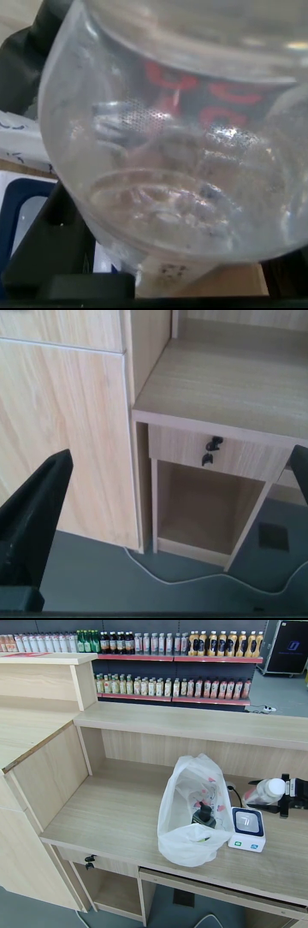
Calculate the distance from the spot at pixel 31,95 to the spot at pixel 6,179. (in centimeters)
About 7.2 cm
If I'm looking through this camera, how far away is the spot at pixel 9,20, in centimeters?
About 31.5 cm
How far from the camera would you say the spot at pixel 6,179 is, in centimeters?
About 22.3 cm
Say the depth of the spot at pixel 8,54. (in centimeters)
About 20.7 cm
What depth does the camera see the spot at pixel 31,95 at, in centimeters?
About 22.7 cm
